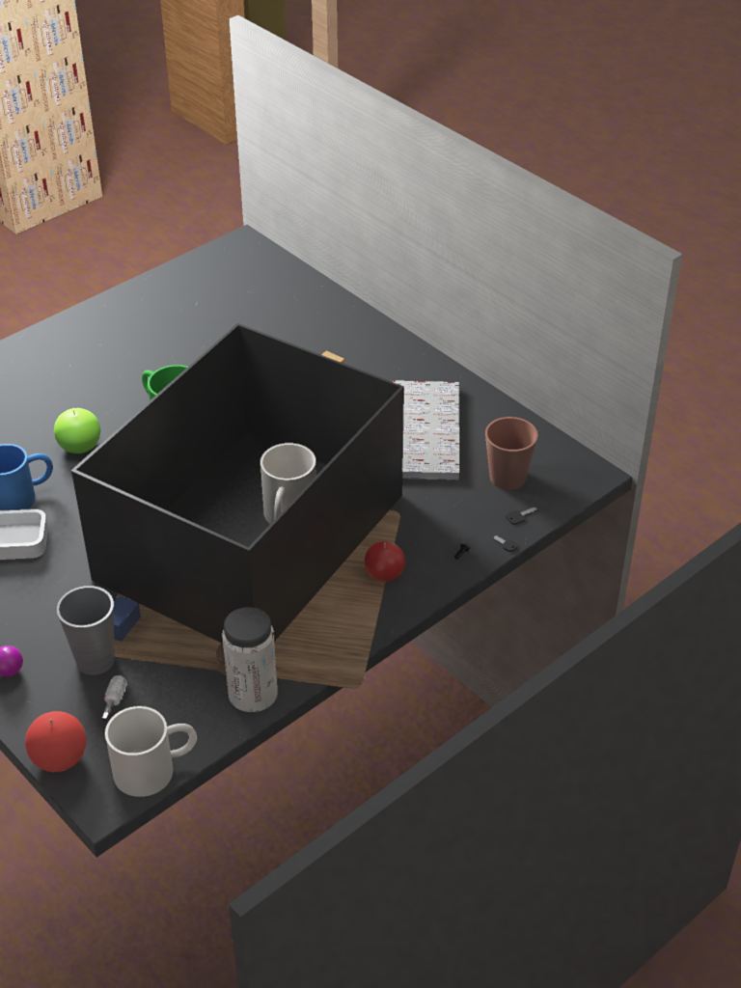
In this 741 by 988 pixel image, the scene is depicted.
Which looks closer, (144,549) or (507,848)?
(507,848)

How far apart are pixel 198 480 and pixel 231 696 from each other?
0.463m

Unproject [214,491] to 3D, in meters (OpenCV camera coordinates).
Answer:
(-0.246, -0.004, 2.375)

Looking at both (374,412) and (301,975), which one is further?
(374,412)

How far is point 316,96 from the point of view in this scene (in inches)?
101.25

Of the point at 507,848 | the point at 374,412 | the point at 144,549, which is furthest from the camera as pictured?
the point at 374,412

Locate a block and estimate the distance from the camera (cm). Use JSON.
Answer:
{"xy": [124, 617], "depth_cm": 214.0}

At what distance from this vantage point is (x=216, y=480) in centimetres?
239.5

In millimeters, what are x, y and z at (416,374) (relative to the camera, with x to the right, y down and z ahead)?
(79, -205, 2596)

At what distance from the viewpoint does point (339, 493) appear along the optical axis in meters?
2.158

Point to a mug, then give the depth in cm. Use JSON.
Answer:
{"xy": [140, 737], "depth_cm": 199.2}

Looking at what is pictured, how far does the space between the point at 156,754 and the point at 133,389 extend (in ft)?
2.756

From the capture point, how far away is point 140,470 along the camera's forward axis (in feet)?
7.340

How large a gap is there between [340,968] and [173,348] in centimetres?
123.5

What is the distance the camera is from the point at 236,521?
232.5cm

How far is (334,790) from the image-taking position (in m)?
2.946

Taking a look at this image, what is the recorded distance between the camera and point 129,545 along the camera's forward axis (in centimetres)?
212.3

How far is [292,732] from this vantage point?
305.0 cm

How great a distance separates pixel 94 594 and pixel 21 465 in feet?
1.058
